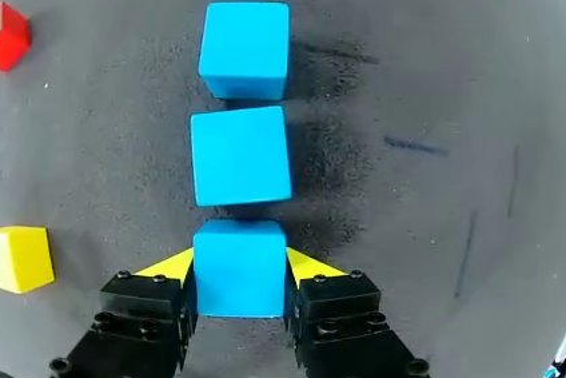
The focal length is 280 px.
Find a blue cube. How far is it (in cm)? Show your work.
Location: (246, 35)
Edge pixels: (202, 49), (288, 51)
Size in the image = sqrt((288 - 202)**2 + (51 - 49)**2) = 86 px
True size ~ 2.9 cm
Distance from the camera = focal length * true size / size in the image = 280 * 2.9 / 86 = 9.4 cm
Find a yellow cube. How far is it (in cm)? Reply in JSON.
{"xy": [32, 273], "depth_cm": 10.0}
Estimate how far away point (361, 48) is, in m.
0.119
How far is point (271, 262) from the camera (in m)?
0.083
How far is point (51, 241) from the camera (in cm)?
11.8
